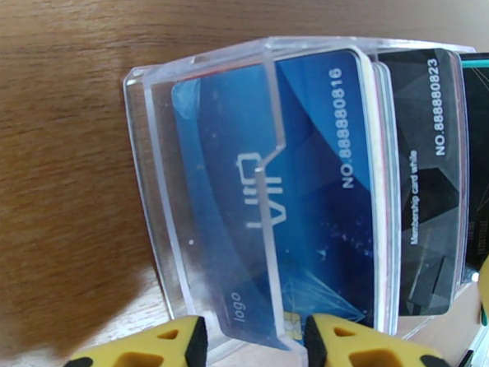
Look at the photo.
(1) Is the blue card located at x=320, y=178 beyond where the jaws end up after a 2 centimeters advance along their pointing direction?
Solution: No.
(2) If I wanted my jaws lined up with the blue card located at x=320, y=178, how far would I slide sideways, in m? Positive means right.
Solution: 0.011
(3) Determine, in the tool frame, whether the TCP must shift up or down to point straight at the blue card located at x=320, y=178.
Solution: up
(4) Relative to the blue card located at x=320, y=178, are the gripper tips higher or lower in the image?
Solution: Lower.
